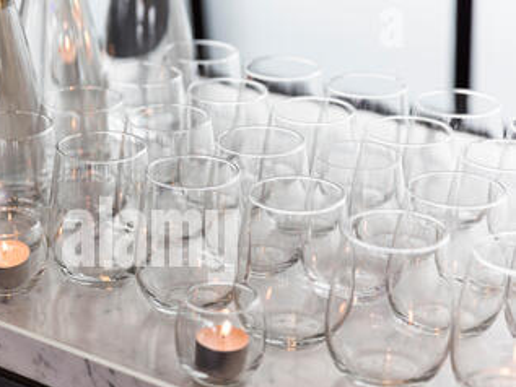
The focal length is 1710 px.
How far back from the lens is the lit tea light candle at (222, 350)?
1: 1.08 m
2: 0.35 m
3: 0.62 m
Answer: 1: 1.08 m
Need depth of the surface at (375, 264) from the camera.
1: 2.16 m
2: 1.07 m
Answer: 2: 1.07 m
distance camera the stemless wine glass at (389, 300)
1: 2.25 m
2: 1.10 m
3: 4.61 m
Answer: 2: 1.10 m
